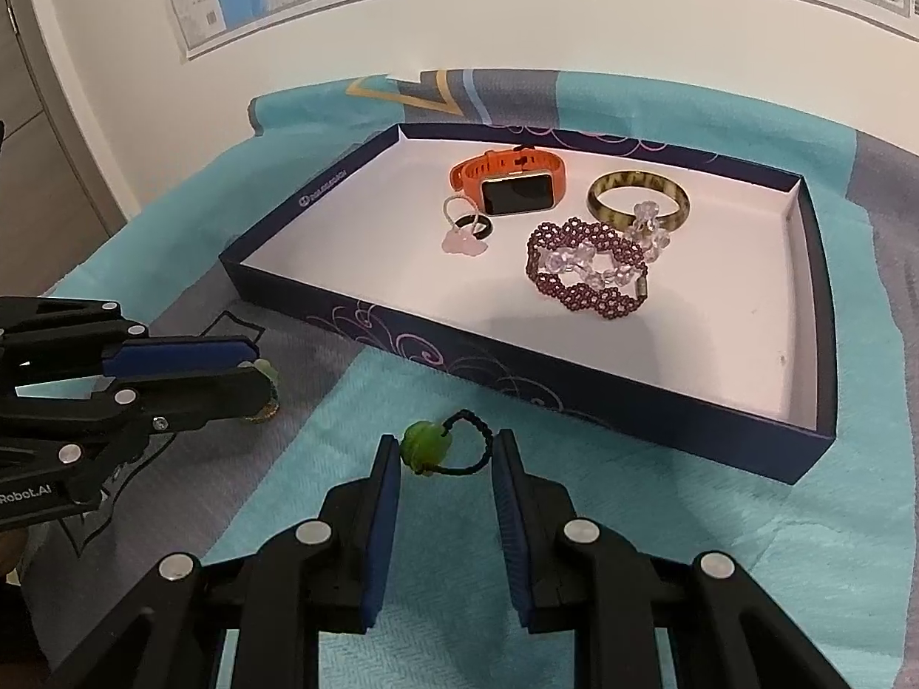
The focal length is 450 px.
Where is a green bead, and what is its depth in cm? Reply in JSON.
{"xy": [426, 443], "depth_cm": 12.4}
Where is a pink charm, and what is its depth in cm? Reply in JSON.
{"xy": [459, 243], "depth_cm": 24.5}
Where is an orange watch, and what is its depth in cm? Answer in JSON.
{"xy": [516, 180], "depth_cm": 24.3}
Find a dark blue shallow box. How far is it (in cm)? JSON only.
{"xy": [779, 450], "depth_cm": 11.1}
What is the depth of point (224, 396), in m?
0.135
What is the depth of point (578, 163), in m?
0.272
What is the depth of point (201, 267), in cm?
29.8
